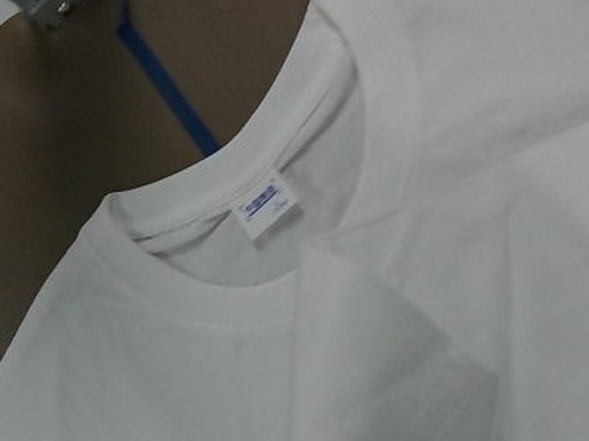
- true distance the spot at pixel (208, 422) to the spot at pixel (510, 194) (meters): 0.178
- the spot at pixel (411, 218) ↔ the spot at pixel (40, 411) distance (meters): 0.229
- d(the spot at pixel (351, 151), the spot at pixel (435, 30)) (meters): 0.065
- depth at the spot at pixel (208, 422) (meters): 0.359
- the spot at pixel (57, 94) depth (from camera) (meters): 0.415
